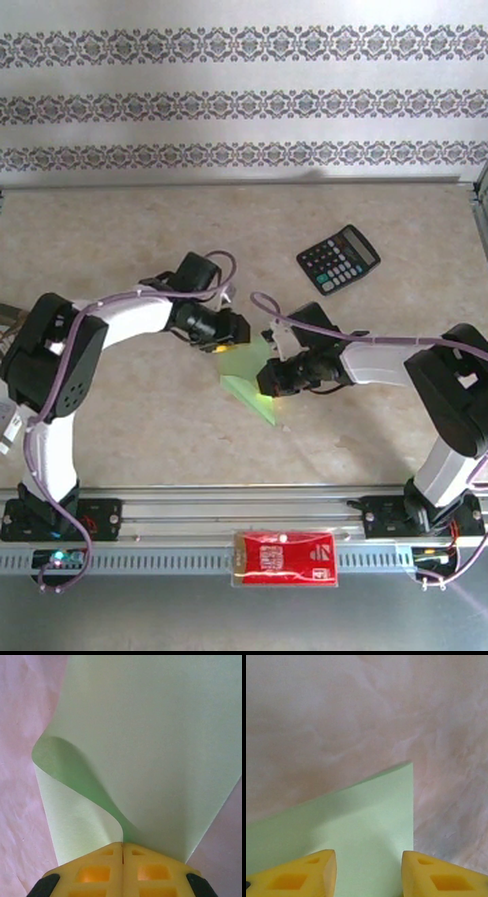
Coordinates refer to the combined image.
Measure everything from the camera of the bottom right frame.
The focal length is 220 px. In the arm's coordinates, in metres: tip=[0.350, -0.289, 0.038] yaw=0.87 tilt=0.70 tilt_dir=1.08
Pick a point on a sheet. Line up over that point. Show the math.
Sheet: at (360, 818)
Where the gripper would land: (342, 839)
Gap right in the image ≈ 0.010 m
Gap up in the image ≈ 0.008 m
Image right, in the arm's axes = (cos(yaw), sin(yaw)) = (cos(0.87), sin(0.87)) = (0.645, 0.764)
Image up, in the arm's axes = (-sin(yaw), cos(yaw)) = (-0.764, 0.645)
Move = gap right × image right + gap up × image up = 0.010 × (0.645, 0.764) + 0.008 × (-0.764, 0.645) = (0.000, 0.013) m
New position = tip + move = (0.350, -0.289) + (0.000, 0.013) = (0.350, -0.276) m
Length of the move = √(0.000² + 0.013²) = 0.013 m
Lined up to begin with (within 0.02 m)? 0.013 < 0.02, so yes
